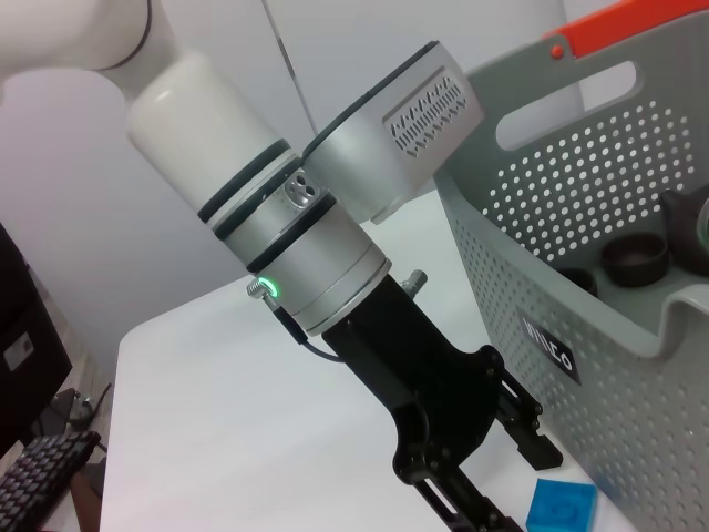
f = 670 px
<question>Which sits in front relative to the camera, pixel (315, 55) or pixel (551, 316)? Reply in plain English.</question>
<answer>Looking at pixel (315, 55) and pixel (551, 316), what sits nearer the lens is pixel (551, 316).</answer>
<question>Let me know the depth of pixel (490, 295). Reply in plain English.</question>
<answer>The estimated depth of pixel (490, 295) from the camera is 398 mm.</answer>
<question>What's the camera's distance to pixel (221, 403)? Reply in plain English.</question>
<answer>Along the camera's viewing axis, pixel (221, 403) is 555 mm out.</answer>
